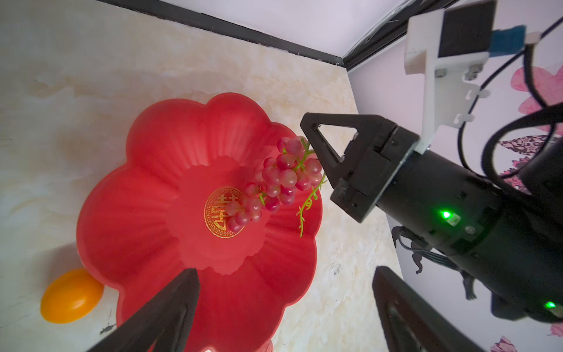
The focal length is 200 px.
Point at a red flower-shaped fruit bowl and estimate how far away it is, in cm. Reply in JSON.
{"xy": [151, 230], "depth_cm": 18.1}
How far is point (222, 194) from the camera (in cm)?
24.9
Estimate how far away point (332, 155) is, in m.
0.19
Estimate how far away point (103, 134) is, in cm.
18.5
